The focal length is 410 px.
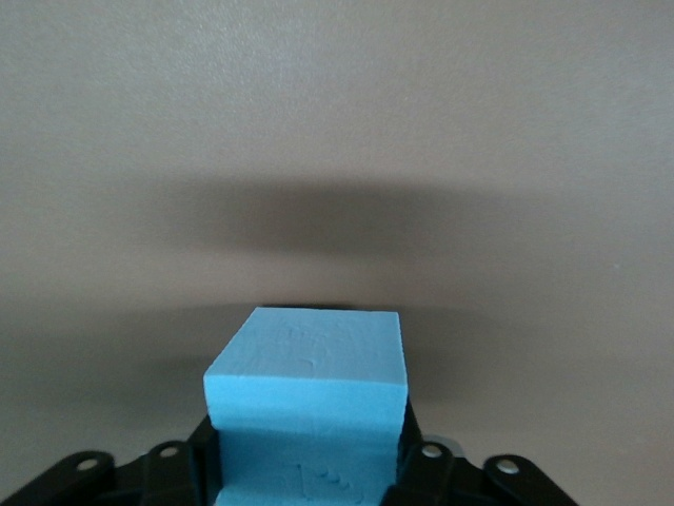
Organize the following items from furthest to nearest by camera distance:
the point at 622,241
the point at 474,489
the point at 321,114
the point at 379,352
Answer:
1. the point at 622,241
2. the point at 321,114
3. the point at 379,352
4. the point at 474,489

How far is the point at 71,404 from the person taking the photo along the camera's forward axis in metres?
0.19

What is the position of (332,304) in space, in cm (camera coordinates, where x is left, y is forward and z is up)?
(0.4, 18.6, -2.1)

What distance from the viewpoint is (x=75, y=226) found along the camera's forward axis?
0.17 metres

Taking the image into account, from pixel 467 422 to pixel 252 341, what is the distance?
0.13 meters

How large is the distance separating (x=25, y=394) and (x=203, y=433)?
0.387 feet

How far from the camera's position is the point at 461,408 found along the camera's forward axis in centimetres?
20.7

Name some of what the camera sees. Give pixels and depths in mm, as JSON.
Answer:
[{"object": "blue block", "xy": [306, 364], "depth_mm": 133}]

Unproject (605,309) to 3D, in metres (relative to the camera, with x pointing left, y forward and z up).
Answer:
(-0.127, 0.194, -0.025)

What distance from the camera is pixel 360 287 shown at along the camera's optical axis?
183mm

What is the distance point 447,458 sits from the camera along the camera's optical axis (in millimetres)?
111

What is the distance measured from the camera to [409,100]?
158 mm

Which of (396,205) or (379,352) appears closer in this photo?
(379,352)

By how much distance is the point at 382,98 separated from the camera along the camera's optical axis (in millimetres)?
157

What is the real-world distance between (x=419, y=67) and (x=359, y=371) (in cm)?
11.3

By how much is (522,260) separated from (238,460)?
0.14m

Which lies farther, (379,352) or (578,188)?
(578,188)

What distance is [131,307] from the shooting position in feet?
0.59
